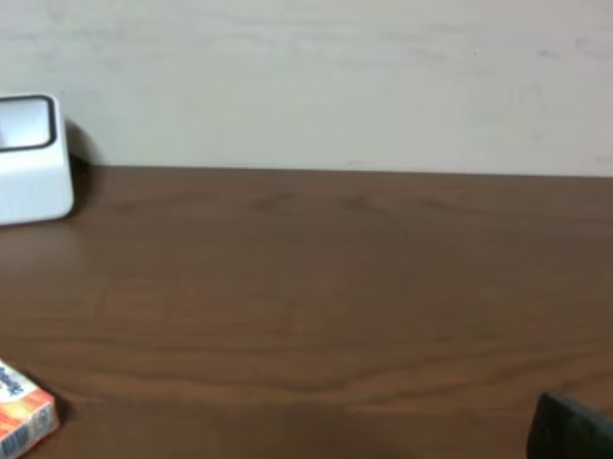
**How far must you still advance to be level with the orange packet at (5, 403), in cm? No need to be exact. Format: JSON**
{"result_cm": 15}

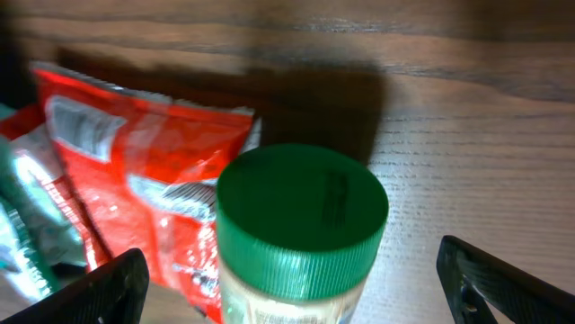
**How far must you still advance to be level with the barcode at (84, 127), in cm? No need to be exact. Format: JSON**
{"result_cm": 5}

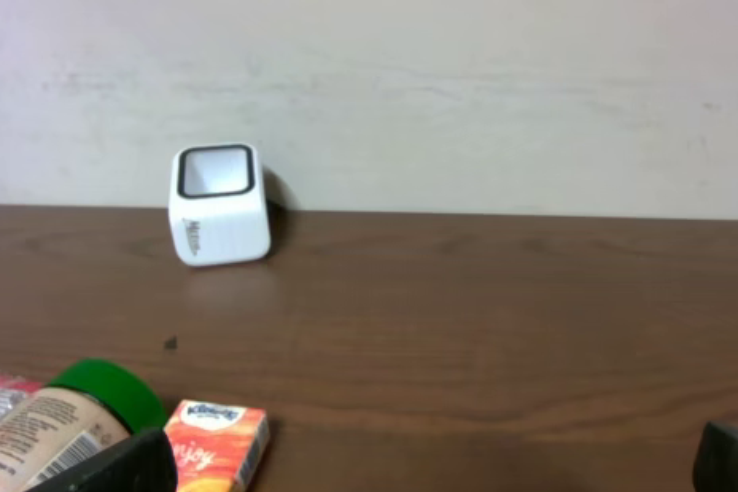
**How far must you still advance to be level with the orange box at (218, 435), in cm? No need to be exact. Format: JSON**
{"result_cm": 15}

